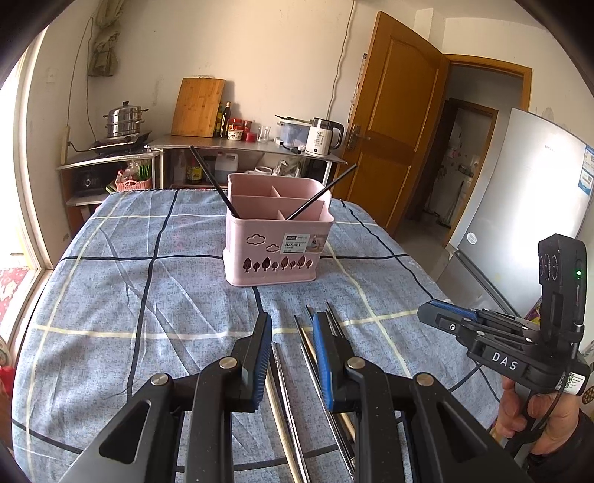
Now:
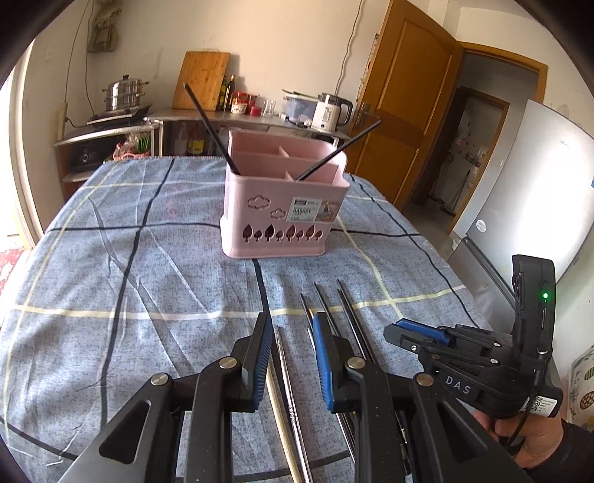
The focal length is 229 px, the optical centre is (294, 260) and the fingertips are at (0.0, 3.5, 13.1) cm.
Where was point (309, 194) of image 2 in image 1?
[299, 230]
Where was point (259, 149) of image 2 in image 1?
[254, 191]
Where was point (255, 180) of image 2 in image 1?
[251, 221]
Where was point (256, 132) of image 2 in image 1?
[251, 174]
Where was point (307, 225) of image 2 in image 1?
[298, 256]
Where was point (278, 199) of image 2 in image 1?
[272, 236]
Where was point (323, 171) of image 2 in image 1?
[311, 209]
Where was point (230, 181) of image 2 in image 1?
[231, 223]
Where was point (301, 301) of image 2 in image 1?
[294, 321]
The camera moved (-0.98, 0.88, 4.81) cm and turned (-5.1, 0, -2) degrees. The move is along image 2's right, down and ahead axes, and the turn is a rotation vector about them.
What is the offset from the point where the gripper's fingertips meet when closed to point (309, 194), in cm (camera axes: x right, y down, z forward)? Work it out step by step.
In image 1: (299, 230)
Lens distortion: too large to triangulate
Estimated depth ≈ 25.5 cm
Right of the camera ≈ 1.8 cm
Down from the camera ≈ -7.6 cm
Offset = (right, down, depth) − fingertips = (1.8, -7.6, 25.5) − (0.0, 3.5, 13.1) = (1.8, -11.1, 12.4) cm
Between the fingers? no
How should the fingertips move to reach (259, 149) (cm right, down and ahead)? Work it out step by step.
In image 1: (254, 191)
Lens distortion: too large to triangulate
Estimated depth ≈ 28.0 cm
Right of the camera ≈ -4.7 cm
Down from the camera ≈ -14.9 cm
Offset = (right, down, depth) − fingertips = (-4.7, -14.9, 28.0) − (0.0, 3.5, 13.1) = (-4.7, -18.4, 14.9) cm
Between the fingers? no
